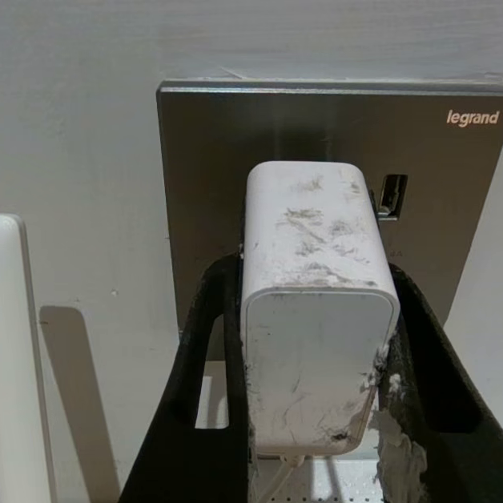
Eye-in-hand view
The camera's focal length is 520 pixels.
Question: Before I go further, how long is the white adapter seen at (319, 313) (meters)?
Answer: It's 0.07 m long.

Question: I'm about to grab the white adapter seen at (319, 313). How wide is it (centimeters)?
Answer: 3 cm

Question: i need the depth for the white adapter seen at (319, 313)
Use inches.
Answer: Somewhere near 4 in.

